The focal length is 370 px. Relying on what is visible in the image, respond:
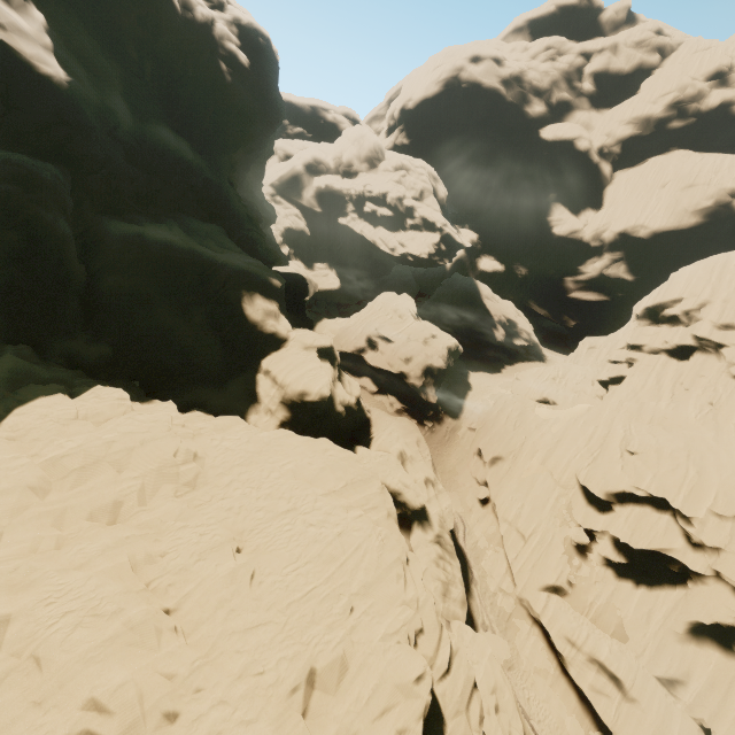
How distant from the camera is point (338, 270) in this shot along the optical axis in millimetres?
66125

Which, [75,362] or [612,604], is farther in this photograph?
[612,604]

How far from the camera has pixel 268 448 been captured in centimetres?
2114

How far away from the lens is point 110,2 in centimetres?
2941

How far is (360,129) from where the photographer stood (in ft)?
237

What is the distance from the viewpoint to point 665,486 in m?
27.1

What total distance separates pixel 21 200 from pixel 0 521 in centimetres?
1845

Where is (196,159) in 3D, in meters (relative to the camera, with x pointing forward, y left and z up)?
(33.94, 15.75, 19.25)

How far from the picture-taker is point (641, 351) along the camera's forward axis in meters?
45.6

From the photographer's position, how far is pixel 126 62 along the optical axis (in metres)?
31.3

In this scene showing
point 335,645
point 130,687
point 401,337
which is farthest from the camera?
point 401,337

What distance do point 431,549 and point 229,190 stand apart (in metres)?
38.7

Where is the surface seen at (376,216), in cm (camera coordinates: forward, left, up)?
(6366, -149, 2616)

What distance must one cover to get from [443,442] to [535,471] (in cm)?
1062

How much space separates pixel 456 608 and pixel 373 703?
14043 millimetres

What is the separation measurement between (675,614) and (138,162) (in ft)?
170

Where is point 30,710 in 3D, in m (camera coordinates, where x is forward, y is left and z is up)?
(9.46, 8.68, -8.83)

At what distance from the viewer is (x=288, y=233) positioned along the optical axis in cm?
6334

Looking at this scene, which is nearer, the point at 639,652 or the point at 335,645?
the point at 335,645

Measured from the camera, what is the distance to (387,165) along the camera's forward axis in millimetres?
67875

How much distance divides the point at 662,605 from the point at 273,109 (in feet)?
188

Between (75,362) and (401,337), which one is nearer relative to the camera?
(75,362)

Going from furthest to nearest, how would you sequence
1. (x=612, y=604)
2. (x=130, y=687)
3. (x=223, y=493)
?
(x=612, y=604), (x=223, y=493), (x=130, y=687)
